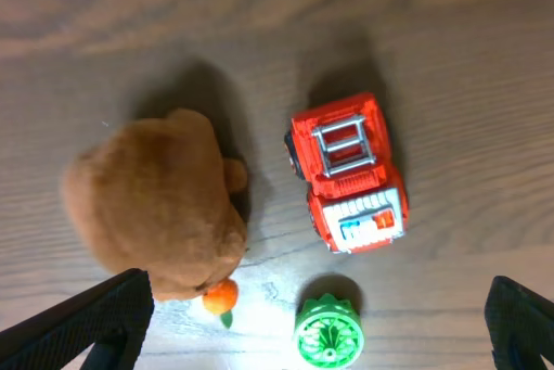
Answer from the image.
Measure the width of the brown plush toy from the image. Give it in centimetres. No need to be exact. 10
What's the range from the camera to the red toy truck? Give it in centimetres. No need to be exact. 19
